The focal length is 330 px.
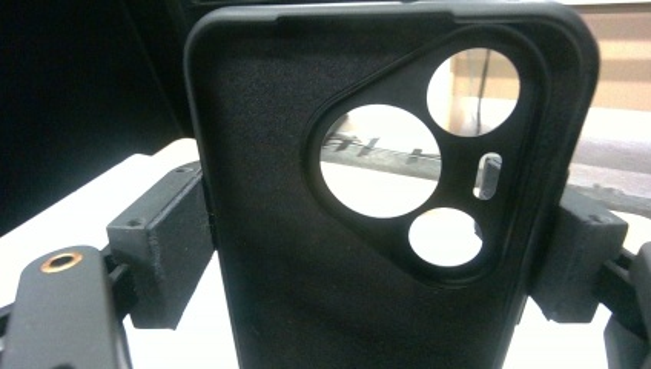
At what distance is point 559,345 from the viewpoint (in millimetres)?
266

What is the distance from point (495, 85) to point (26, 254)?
58.91 inches

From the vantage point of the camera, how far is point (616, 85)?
1.162 m

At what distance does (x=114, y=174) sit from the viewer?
1.956ft

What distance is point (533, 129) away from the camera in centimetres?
6.8

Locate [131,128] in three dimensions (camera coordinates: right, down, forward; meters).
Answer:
(-0.756, -0.218, 1.296)

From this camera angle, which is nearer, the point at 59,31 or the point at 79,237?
the point at 79,237

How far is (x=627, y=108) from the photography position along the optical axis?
3.933 feet

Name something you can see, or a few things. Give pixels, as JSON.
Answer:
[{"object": "phone case", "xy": [369, 200]}]

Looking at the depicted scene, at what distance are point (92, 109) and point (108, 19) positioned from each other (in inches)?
12.35

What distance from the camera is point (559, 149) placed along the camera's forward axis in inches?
2.69

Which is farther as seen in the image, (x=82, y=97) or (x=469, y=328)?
(x=82, y=97)

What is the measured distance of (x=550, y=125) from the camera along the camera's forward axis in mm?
67

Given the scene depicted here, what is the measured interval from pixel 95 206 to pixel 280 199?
0.566m

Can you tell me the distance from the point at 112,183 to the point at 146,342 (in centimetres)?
34.7

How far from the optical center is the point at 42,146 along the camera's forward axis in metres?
1.030

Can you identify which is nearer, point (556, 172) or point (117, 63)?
point (556, 172)

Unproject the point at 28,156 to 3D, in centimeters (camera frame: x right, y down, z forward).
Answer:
(-89.7, -8.5, 100.2)
